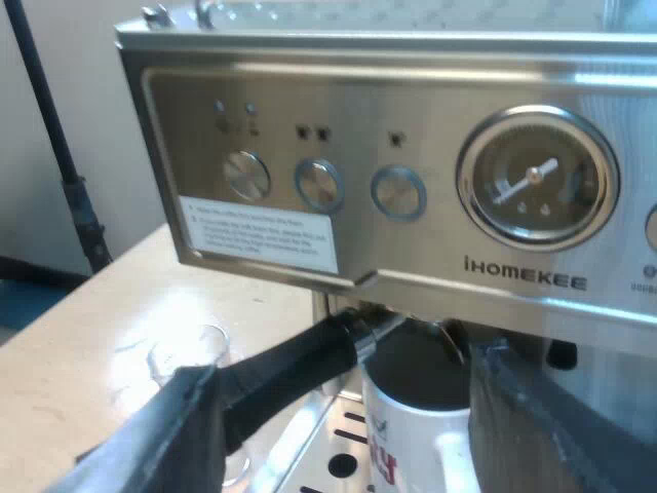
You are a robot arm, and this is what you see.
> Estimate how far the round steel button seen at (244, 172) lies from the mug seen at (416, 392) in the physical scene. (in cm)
13.7 cm
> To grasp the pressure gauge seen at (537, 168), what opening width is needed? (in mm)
45 mm
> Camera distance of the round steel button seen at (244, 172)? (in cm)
23.3 cm
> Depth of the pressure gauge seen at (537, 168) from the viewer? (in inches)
7.5 in
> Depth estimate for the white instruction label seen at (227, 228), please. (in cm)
25.2 cm
